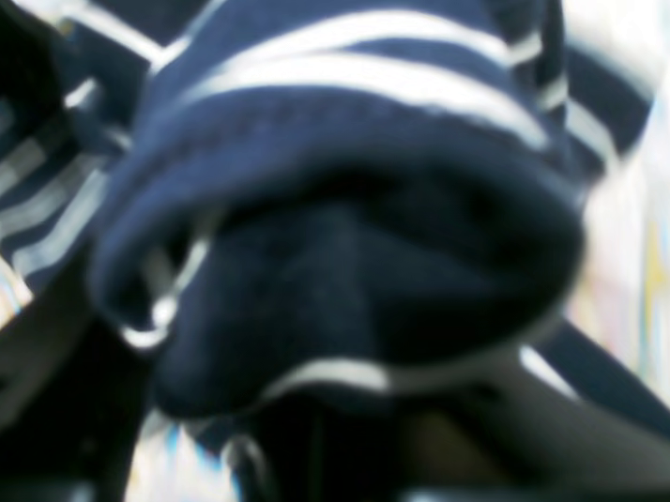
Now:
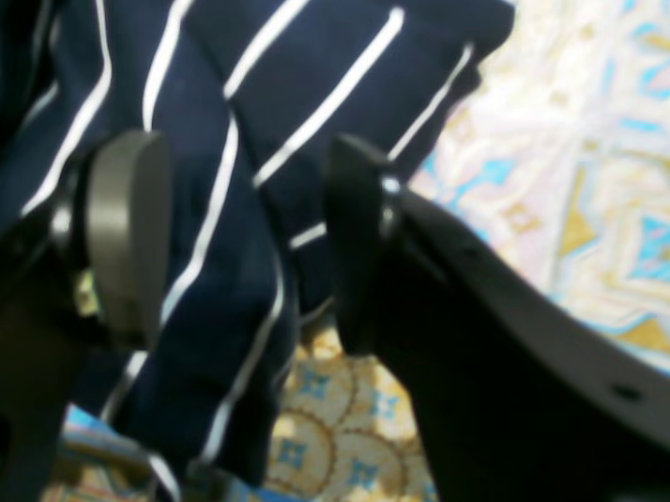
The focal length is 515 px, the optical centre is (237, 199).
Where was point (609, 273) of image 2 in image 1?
out of view
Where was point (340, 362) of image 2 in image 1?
hidden
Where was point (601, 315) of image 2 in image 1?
out of view
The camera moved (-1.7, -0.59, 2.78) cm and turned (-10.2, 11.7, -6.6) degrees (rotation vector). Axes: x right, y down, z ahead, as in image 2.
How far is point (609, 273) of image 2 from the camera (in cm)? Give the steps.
Match in image 1: out of view, so can't triangulate
Depth ≈ 20.7 cm
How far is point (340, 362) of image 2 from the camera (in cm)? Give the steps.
Match in image 1: hidden, so can't triangulate
Depth ≈ 20.9 cm
